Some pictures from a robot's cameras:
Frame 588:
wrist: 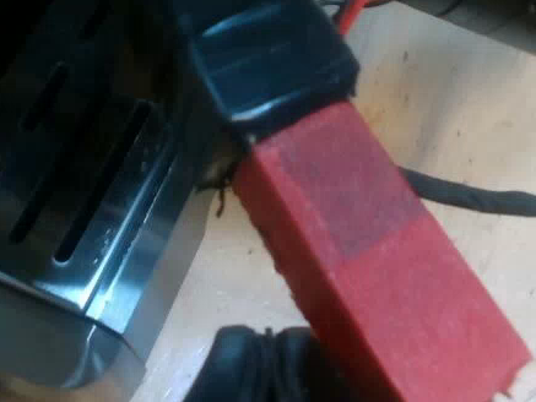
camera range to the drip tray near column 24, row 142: 24.2 centimetres
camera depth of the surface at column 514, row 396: 30.8 centimetres
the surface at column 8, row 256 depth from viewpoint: 22.5 centimetres
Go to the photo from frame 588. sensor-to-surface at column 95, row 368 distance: 22.5 centimetres
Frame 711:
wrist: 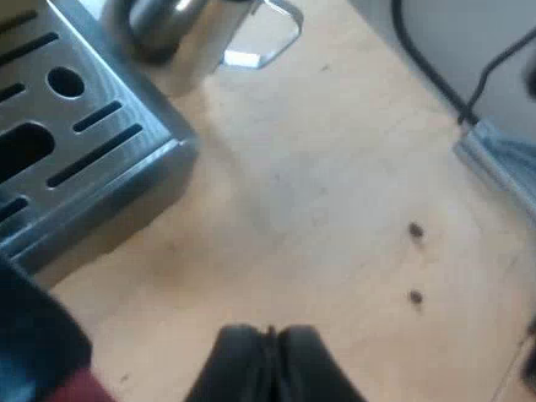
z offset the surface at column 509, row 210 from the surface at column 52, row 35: 23.7 centimetres
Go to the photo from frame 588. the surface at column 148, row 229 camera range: 24.2 centimetres
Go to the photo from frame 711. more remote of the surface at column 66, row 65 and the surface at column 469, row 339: the surface at column 469, row 339
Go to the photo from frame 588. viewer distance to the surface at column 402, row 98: 35.5 centimetres
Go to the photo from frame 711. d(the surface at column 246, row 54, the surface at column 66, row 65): 19.5 centimetres
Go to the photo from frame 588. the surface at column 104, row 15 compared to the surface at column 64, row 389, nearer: the surface at column 64, row 389
